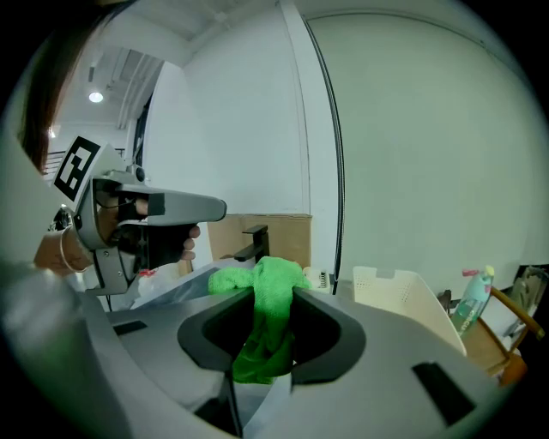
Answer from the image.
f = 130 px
Point (340, 108) is how far from the green towel at (271, 330) (cm)?
Answer: 82.7 centimetres
From the camera, how far is point (174, 221) (cm)?
Answer: 9.4 centimetres
Where along the depth axis is point (340, 108), counting from the camera (cm)?
Answer: 47.8 centimetres
How far into the scene is the green towel at (271, 330), counting from the camera (cm)?
Answer: 8.8 centimetres
